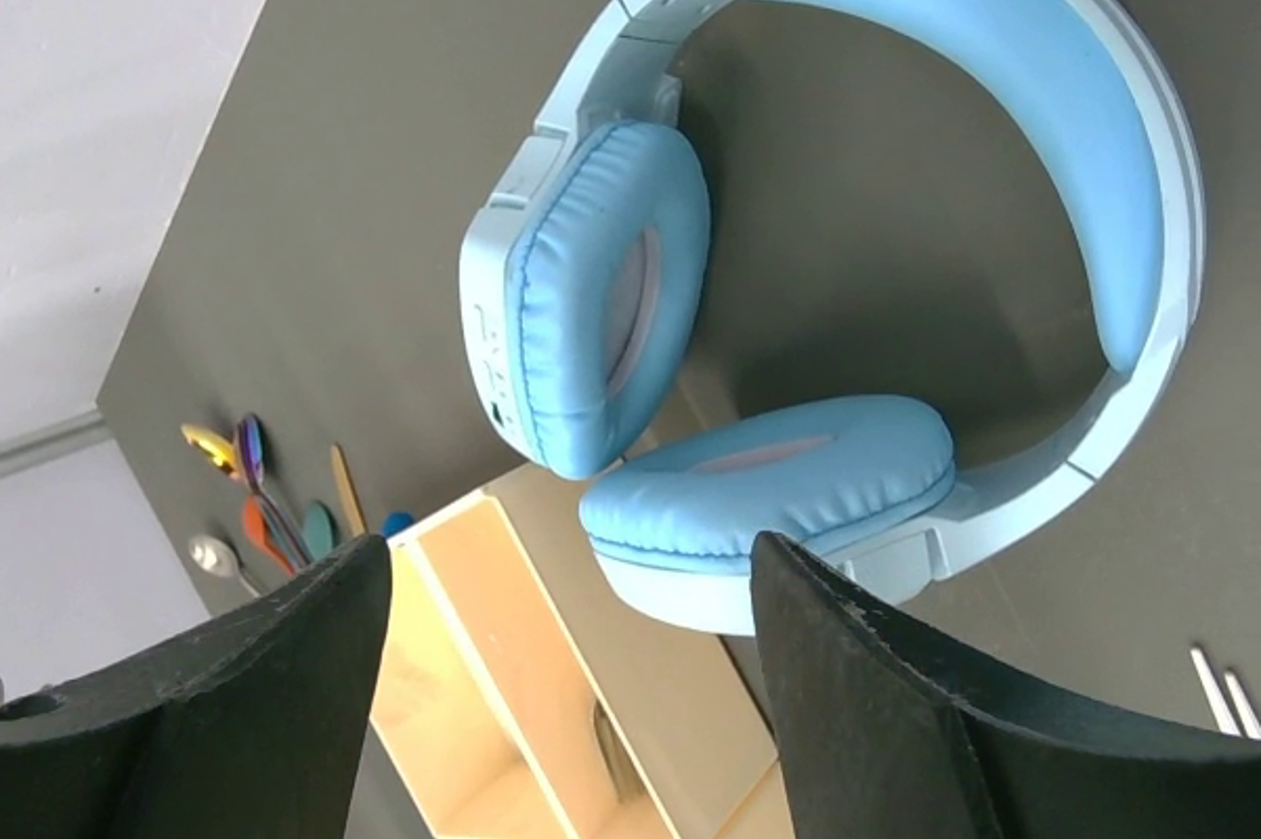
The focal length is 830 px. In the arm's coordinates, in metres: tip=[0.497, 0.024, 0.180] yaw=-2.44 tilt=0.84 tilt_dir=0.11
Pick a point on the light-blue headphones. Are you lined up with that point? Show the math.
Light-blue headphones: pixel (590, 303)
Spot straight below the gripper: (916, 344)
Gap right in the picture ≈ -0.063 m
Gap up in the picture ≈ 0.017 m
Picture right, in the arm's axes = (cos(yaw), sin(yaw)) = (cos(-2.44), sin(-2.44)) = (-0.764, -0.645)
Picture up, in the arm's axes = (-sin(yaw), cos(yaw)) = (0.645, -0.764)
Move = gap right × picture right + gap up × picture up = -0.063 × (-0.764, -0.645) + 0.017 × (0.645, -0.764) = (0.059, 0.028) m
Target = tip + move = (0.497, 0.024) + (0.059, 0.028) = (0.556, 0.052) m
Distance to move = √(0.059² + 0.028²) = 0.065 m
Lined up (within 0.02 m)? 0.065 ≥ 0.02, so no
